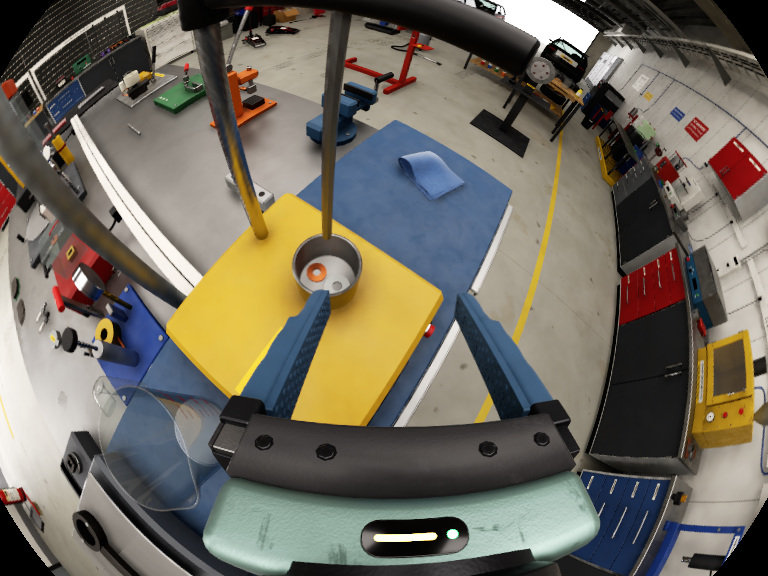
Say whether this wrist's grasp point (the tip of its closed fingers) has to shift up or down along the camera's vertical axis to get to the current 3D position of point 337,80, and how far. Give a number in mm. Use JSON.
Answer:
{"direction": "up", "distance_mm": 99}

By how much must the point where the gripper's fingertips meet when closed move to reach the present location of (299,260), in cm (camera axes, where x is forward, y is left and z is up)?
(10.7, 9.8, 4.0)

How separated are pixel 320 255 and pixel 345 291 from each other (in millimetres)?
81

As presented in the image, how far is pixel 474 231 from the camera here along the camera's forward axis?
0.46 metres

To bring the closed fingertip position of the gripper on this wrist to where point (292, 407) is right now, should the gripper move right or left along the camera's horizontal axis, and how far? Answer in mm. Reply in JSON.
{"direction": "left", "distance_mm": 41}

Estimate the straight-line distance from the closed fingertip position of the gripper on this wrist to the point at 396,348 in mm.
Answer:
139

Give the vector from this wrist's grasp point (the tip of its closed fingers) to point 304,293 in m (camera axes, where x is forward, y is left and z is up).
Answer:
(0.092, 0.087, 0.004)

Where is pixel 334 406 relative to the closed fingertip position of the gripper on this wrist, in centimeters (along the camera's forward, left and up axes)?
(9.0, 5.9, -11.6)

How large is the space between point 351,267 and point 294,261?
0.08 meters

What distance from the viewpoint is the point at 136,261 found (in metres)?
0.21

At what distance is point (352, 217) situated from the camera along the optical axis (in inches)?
16.42

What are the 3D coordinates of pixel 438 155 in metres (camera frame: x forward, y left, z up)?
(0.521, -0.120, 0.291)

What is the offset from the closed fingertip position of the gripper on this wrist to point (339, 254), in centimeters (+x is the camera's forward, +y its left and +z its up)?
(14.0, 5.9, 5.0)

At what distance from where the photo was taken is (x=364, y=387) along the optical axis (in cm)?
27.1

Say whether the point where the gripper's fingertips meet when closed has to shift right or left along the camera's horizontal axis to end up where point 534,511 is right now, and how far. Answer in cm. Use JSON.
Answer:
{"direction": "right", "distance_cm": 2.3}

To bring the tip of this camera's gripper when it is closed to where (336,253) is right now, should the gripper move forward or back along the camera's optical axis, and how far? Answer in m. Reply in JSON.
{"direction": "forward", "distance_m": 0.140}

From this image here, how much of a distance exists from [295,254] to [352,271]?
0.08 meters

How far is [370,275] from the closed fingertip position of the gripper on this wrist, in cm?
15.6

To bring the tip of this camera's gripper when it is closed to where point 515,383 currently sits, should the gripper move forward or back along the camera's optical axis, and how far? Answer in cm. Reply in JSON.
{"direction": "back", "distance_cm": 8.3}

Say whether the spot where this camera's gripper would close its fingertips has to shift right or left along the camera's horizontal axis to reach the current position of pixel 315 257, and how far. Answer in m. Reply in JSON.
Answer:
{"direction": "left", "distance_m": 0.088}
